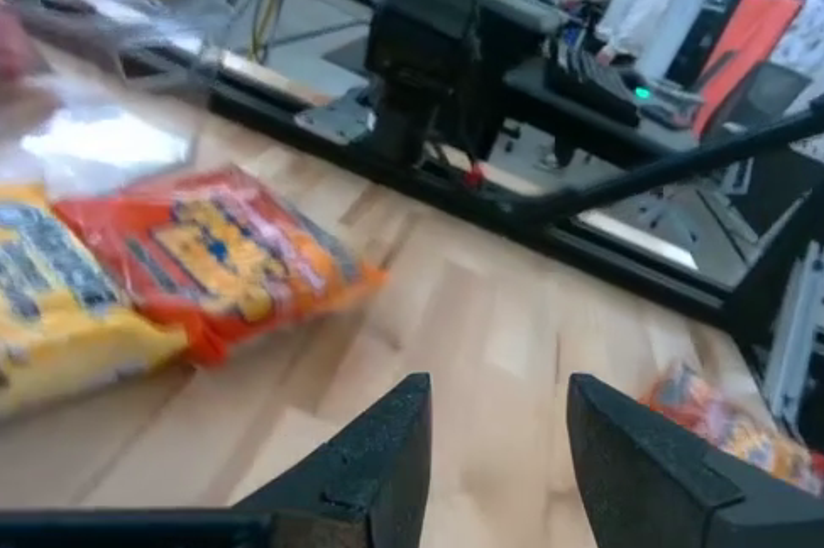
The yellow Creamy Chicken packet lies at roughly 7.6 in from the camera.
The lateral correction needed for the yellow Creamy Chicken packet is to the left.
